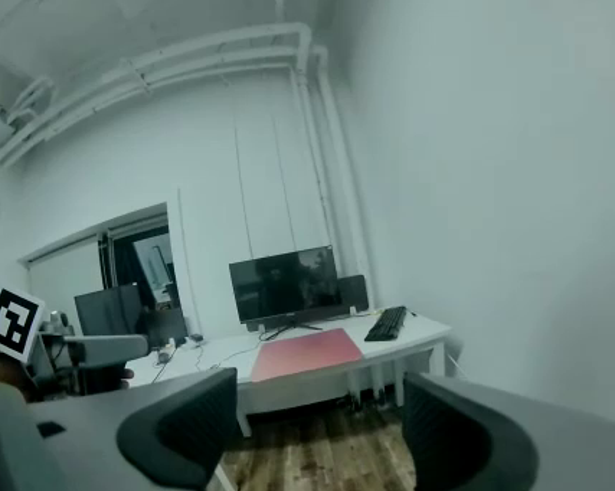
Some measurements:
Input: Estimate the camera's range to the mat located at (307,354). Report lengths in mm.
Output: 872
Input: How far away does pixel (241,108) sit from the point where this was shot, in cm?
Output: 166
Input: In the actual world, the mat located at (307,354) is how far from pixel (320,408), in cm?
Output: 100
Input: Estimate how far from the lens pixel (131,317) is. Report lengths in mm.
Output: 1164
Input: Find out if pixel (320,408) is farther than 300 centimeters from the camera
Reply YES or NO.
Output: NO.
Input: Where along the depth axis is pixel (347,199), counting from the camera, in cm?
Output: 154
